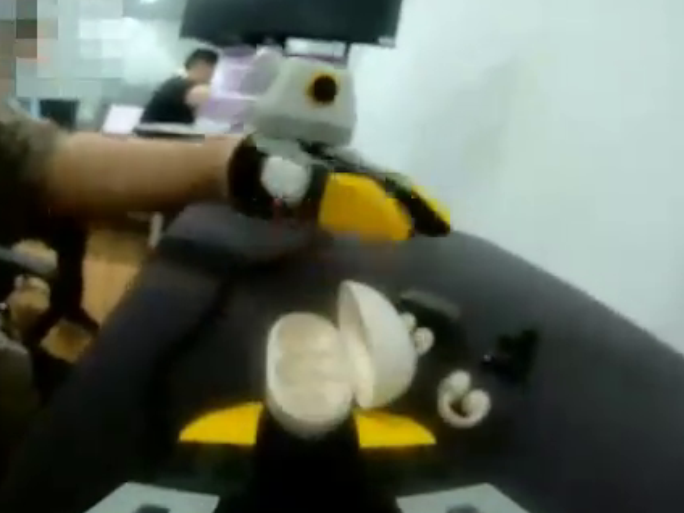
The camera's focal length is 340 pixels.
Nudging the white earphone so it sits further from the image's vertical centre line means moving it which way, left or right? right
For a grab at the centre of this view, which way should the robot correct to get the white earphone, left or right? right
